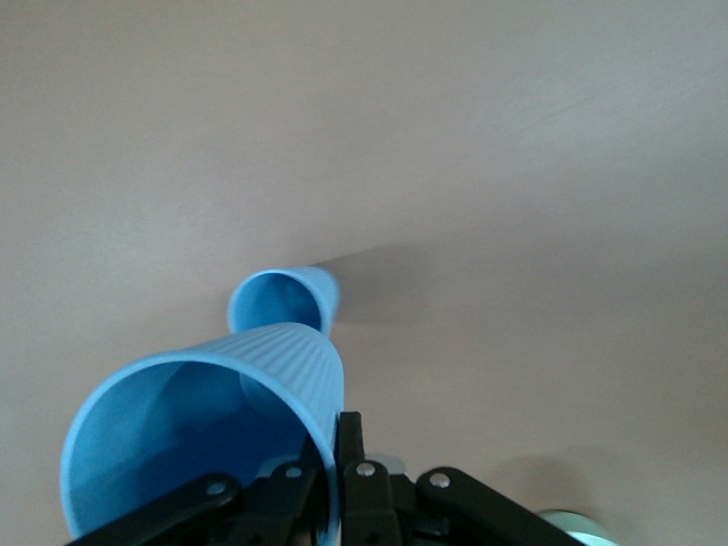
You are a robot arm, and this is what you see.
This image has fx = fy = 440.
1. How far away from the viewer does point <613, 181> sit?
Roughly 15.7 inches.
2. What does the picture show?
A black gripper grasps the side of a ribbed blue cup, with a smaller blue cup behind it and a pale green round object at the bottom edge, all against a plain greyish-beige surface.
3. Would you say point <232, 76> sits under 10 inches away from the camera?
No.
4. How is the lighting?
Dim and soft
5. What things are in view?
Two blue cups, a black gripper, part of a pale green round object and a plain greyish surface.
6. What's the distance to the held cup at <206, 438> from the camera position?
Roughly 7.5 inches.
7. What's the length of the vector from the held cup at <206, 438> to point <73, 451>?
Roughly 2.5 inches.
